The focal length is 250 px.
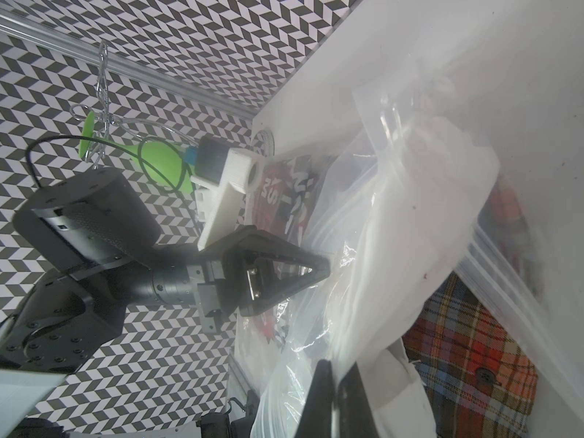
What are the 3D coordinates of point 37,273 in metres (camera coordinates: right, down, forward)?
(-0.577, 0.116, 0.601)

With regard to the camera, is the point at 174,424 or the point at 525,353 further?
the point at 174,424

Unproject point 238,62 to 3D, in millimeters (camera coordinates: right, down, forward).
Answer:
(-124, -345, 599)

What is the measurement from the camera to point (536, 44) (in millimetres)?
183

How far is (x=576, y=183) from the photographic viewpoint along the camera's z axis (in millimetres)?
153

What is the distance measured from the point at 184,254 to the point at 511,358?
0.907 ft

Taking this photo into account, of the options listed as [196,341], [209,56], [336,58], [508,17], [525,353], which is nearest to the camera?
[525,353]

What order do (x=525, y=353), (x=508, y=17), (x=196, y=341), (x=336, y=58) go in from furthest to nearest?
(x=196, y=341) > (x=336, y=58) > (x=508, y=17) > (x=525, y=353)

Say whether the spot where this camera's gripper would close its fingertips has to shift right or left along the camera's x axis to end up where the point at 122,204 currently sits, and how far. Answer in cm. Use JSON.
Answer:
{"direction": "left", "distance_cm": 15.2}

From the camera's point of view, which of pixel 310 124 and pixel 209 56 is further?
pixel 209 56

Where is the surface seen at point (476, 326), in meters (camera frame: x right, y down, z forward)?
(0.158, 0.085, 0.197)

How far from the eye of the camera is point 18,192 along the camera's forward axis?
1.903ft

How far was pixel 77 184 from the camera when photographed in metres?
0.208

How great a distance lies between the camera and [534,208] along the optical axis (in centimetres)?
17.0

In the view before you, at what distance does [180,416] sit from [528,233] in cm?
96.5

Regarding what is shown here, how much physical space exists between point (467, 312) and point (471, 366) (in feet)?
0.133

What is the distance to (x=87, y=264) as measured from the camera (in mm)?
220

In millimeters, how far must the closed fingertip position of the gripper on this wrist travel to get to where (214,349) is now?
818

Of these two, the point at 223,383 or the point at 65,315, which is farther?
the point at 223,383

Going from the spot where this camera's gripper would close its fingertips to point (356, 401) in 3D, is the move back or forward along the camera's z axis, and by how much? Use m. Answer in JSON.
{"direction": "back", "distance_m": 0.028}

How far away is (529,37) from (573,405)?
0.255 metres

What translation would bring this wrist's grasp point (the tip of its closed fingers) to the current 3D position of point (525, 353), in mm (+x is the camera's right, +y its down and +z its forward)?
(160, 40, 73)

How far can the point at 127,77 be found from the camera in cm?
65.8

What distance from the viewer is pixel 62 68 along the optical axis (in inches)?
23.14

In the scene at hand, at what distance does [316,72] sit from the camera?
0.471 meters

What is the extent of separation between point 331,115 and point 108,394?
0.829 m

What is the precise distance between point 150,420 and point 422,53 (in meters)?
1.008
